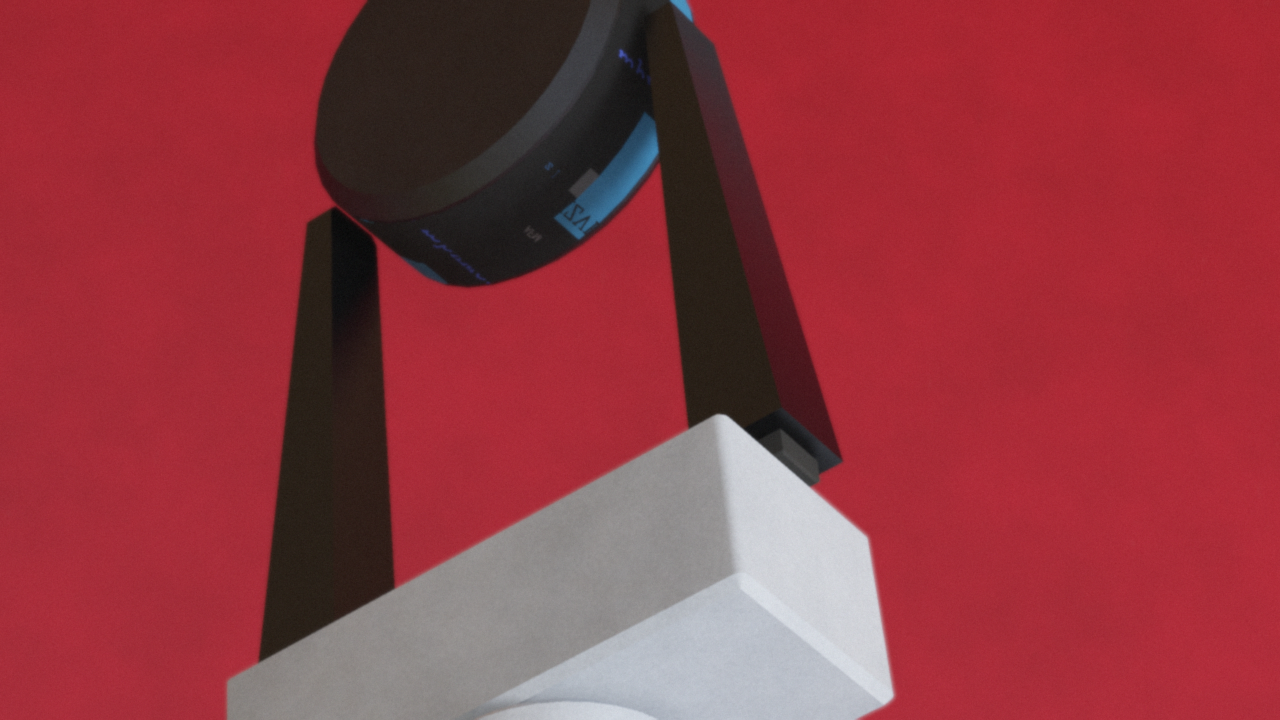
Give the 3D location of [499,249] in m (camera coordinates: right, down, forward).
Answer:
(-0.030, -0.023, 0.688)

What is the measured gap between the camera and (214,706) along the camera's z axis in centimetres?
137.4

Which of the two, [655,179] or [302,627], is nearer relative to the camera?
[302,627]

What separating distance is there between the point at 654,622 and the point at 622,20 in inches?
6.53

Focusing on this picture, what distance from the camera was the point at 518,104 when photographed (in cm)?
67.3

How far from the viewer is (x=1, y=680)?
1.368 meters

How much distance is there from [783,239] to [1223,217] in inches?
8.45

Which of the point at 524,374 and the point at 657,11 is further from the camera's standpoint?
the point at 524,374

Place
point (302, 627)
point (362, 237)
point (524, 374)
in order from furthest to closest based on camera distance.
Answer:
1. point (524, 374)
2. point (362, 237)
3. point (302, 627)

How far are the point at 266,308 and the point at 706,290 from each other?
2.849 ft

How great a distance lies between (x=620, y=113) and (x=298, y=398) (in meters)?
0.090

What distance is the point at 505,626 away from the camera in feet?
1.904

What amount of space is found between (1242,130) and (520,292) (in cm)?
36.7

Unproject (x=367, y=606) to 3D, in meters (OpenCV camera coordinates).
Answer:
(-0.051, 0.046, 0.607)

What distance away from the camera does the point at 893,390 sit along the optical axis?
1487mm

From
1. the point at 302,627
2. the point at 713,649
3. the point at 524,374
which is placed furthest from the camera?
the point at 524,374

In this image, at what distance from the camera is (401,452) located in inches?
56.76

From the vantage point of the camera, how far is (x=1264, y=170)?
1570 mm

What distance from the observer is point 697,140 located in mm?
646

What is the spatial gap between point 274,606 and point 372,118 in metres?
0.116

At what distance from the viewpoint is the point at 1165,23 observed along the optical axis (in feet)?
5.265

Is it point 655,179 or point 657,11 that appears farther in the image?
point 655,179

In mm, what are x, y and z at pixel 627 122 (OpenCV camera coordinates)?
(-3, -50, 680)
